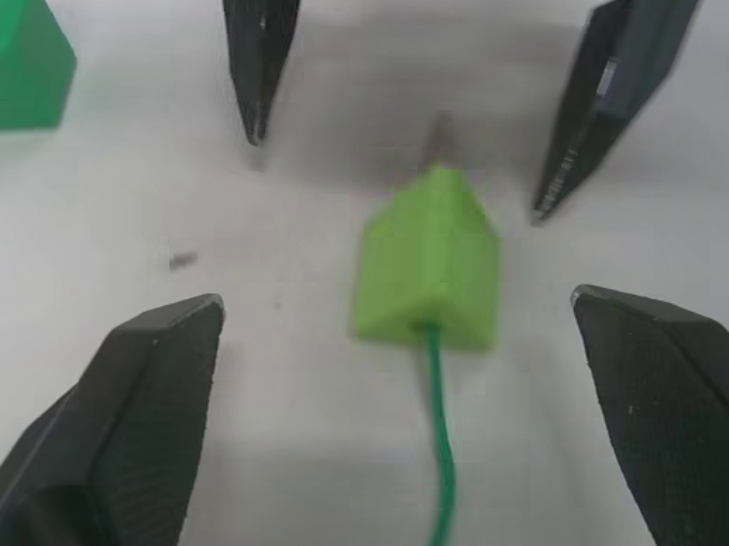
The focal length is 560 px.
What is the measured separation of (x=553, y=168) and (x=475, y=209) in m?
0.023

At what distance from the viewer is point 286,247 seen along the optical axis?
13.5 cm

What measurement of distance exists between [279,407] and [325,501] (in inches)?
0.83

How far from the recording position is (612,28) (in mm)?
118

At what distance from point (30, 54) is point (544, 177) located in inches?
5.24

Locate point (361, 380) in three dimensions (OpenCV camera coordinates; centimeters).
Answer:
(-0.1, 2.3, 12.1)

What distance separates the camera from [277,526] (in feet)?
0.349

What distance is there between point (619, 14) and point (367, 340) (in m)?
0.088

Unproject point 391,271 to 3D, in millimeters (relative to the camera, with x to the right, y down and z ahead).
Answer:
(5, 0, 116)

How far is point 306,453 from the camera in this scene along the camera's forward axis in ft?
0.372

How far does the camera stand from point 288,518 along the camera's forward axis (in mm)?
107

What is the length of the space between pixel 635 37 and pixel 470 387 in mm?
80

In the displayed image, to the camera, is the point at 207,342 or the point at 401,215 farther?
the point at 401,215

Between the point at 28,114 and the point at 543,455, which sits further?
the point at 28,114

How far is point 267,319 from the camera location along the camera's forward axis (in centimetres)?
12.7

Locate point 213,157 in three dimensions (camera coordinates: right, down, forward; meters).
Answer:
(-0.041, -0.031, 0.148)

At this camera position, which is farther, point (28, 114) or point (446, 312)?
point (28, 114)

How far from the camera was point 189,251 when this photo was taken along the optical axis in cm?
13.5

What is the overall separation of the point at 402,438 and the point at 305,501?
0.075ft

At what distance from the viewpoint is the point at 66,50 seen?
0.159 m

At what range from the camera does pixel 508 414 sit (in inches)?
4.65
